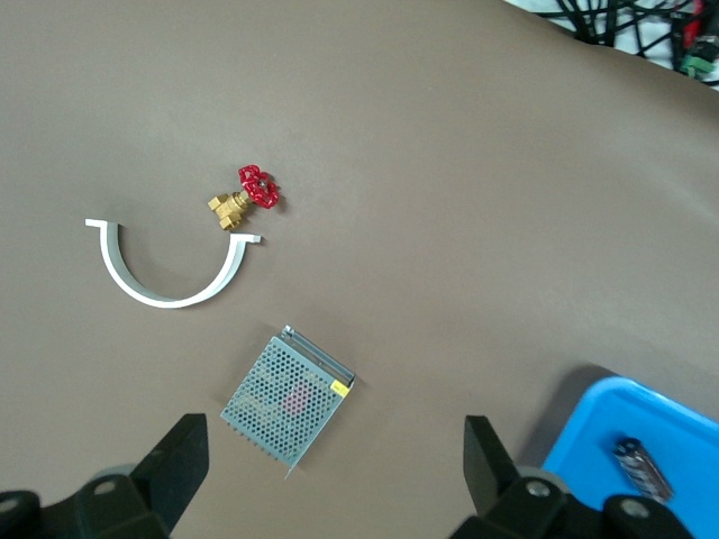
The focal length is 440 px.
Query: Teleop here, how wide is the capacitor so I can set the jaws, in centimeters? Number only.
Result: 3.0
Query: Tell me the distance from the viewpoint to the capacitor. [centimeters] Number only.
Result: 44.6
